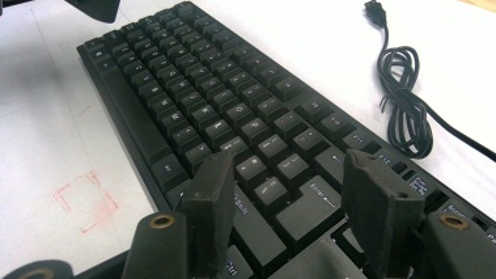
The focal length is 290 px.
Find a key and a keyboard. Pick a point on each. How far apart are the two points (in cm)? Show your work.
Key: at (313, 212), depth: about 14.0 cm
Keyboard: at (202, 98), depth: about 20.2 cm
Gap across the image: about 9.7 cm
Depth gap = 20.2 - 14.0 = 6.2 cm
Straight-line distance = sqrt(gap across the image^2 + depth gap^2) = sqrt(9.7^2 + 6.2^2) = 11.5 cm
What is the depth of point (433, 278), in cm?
6.2
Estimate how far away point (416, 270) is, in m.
0.069
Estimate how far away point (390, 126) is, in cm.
19.7
